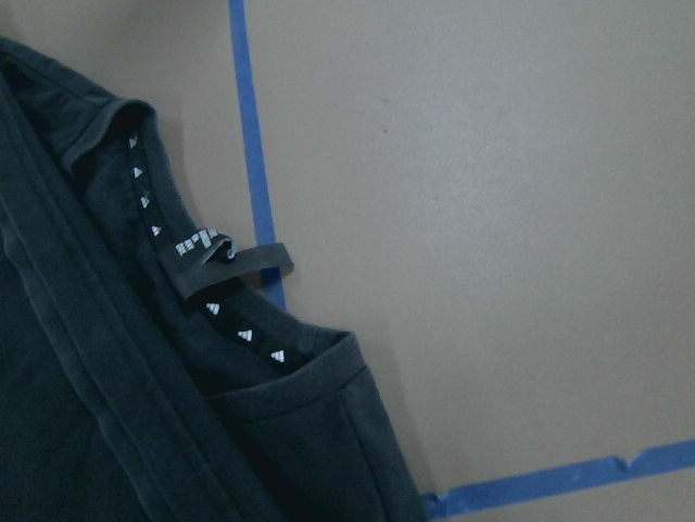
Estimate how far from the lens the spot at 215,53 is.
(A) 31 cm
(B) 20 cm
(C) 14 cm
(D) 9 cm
(A)
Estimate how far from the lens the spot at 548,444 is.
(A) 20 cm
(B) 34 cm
(A)
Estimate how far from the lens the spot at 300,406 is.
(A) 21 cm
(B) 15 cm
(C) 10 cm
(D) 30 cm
(A)
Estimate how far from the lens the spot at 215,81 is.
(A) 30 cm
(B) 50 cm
(A)
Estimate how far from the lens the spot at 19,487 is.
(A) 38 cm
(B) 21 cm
(B)
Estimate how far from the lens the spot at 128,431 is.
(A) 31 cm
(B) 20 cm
(B)
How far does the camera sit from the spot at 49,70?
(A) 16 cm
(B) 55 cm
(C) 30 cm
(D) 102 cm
(C)
